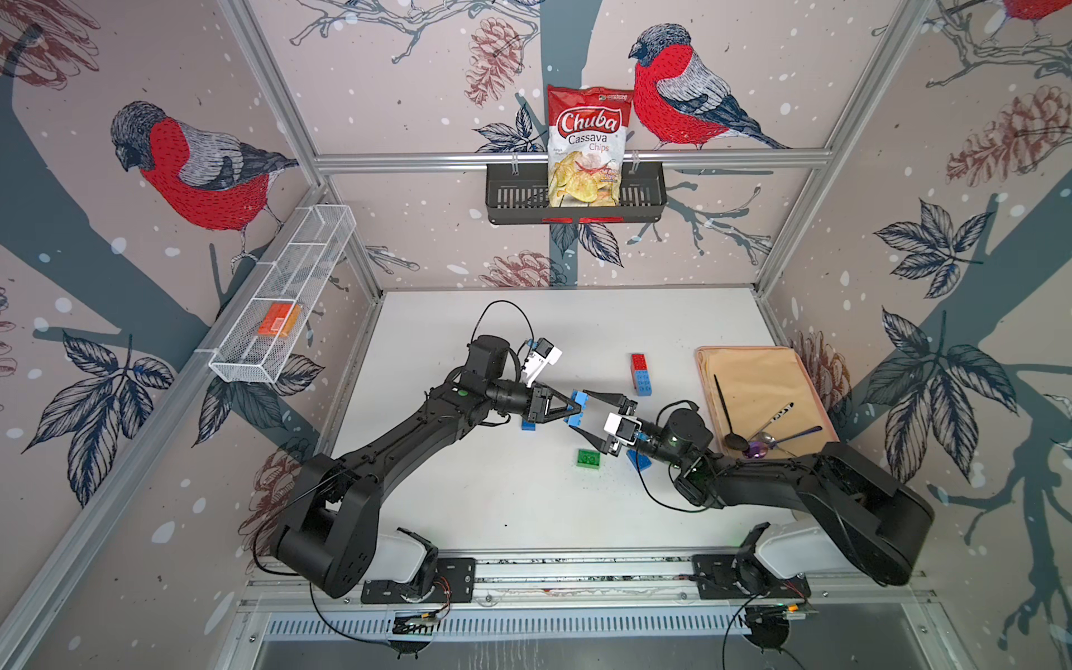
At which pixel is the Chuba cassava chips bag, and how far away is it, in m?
(588, 126), 0.863 m
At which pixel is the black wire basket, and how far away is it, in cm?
(516, 193), 96.3 cm
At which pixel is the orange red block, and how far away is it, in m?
(278, 320), 0.725 m
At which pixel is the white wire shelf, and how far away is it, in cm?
(280, 292), 79.9 cm
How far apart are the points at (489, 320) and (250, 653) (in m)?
0.700
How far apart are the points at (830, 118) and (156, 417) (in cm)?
136.0
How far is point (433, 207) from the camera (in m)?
1.085
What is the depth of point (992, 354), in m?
0.631
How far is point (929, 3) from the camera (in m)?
0.717
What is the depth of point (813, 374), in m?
1.051
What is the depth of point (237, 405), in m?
0.743
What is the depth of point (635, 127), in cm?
92.7
